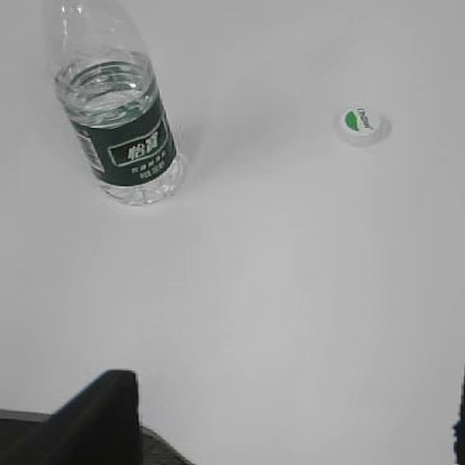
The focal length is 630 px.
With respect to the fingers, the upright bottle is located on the left.
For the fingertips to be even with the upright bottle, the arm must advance 28.7 centimetres.
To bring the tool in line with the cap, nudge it right.
